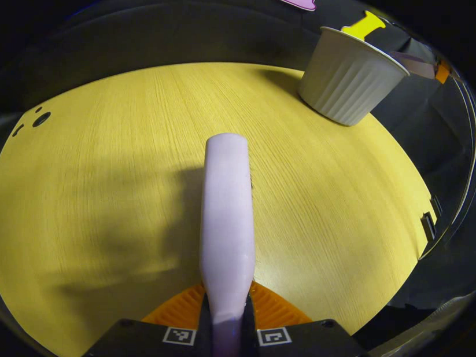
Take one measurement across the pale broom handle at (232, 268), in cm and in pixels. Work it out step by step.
Real span ~ 3.0 cm
Opposite edges: (200, 268), (254, 268)
Span in the image = 254 - 200 = 54 px
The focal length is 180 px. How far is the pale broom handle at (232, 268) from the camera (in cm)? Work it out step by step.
Distance from the camera = focal length * real span / span in the image = 180 * 3.0 / 54 = 10.0 cm
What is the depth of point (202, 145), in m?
0.21
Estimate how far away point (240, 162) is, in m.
0.12
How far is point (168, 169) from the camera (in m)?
0.19
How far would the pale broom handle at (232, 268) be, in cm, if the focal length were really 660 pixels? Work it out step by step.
Distance from the camera = focal length * real span / span in the image = 660 * 3.0 / 54 = 36.7 cm
